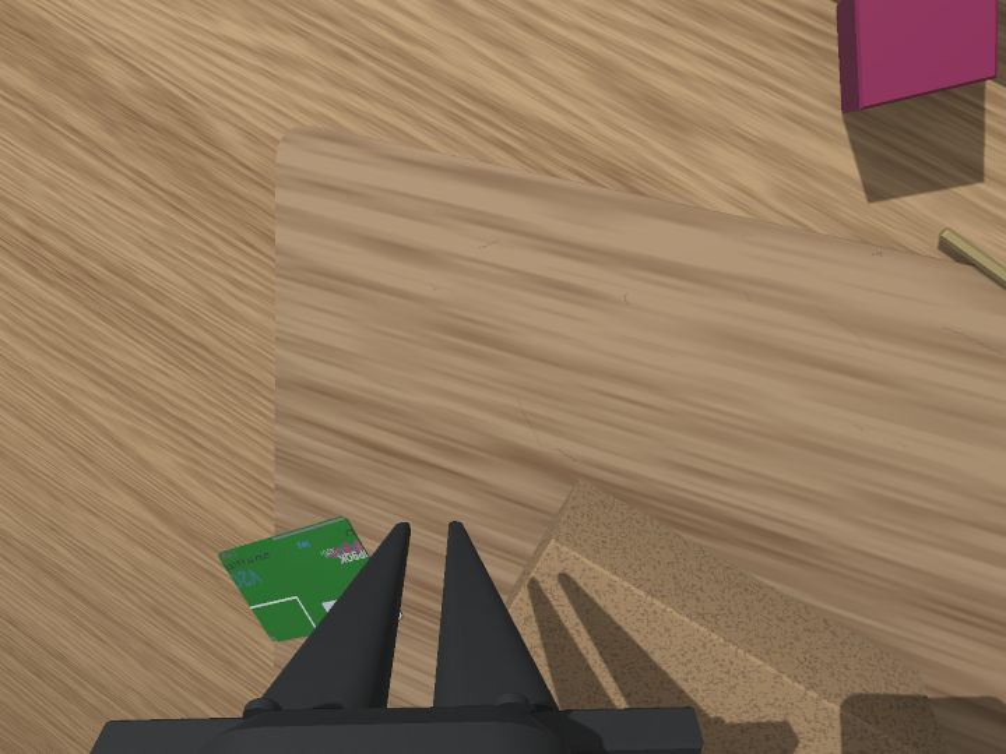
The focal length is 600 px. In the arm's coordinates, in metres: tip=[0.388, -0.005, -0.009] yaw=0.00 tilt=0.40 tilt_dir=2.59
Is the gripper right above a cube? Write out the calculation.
Cube: at (913, 48)
Where the gripper would land: (532, 392)
Offset right in the image ≈ 0.087 m
Offset up in the image ≈ 0.095 m
Image right, in the arm's axes = (cos(yaw), sin(yaw)) = (cos(0.00), sin(0.00)) = (1.000, 0.000)
Image up, in the arm's axes = (-sin(yaw), cos(yaw)) = (0.000, 1.000)
Move = offset right × image right + offset up × image up = 0.087 × (1.000, 0.000) + 0.095 × (0.000, 1.000) = (0.087, 0.095) m
Target = tip + move = (0.388, -0.005) + (0.087, 0.095) = (0.475, 0.090) m
Length of the move = √(0.087² + 0.095²) = 0.129 m
Lined up (within 0.02 m)? 0.129 ≥ 0.02, so no
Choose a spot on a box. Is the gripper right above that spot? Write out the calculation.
Box: at (704, 642)
Where the gripper would land: (532, 392)
Offset right in the image ≈ 0.062 m
Offset up in the image ≈ -0.055 m
Image right, in the arm's axes = (cos(yaw), sin(yaw)) = (cos(0.00), sin(0.00)) = (1.000, 0.000)
Image up, in the arm's axes = (-sin(yaw), cos(yaw)) = (0.000, 1.000)
Move = offset right × image right + offset up × image up = 0.062 × (1.000, 0.000) + (-0.055) × (0.000, 1.000) = (0.062, -0.055) m
Target = tip + move = (0.388, -0.005) + (0.062, -0.055) = (0.450, -0.060) m
Length of the move = √(0.062² + (-0.055)²) = 0.083 m
Lined up (within 0.02 m)? 0.083 ≥ 0.02, so no
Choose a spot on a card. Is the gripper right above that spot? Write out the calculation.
Card: at (296, 574)
Where the gripper would land: (532, 392)
Offset right in the image ≈ -0.113 m
Offset up in the image ≈ -0.105 m
Image right, in the arm's axes = (cos(yaw), sin(yaw)) = (cos(0.00), sin(0.00)) = (1.000, 0.000)
Image up, in the arm's axes = (-sin(yaw), cos(yaw)) = (0.000, 1.000)
Move = offset right × image right + offset up × image up = -0.113 × (1.000, 0.000) + (-0.105) × (0.000, 1.000) = (-0.113, -0.105) m
Target = tip + move = (0.388, -0.005) + (-0.113, -0.105) = (0.275, -0.110) m
Length of the move = √((-0.113)² + (-0.105)²) = 0.154 m
Lined up (within 0.02 m)? 0.154 ≥ 0.02, so no
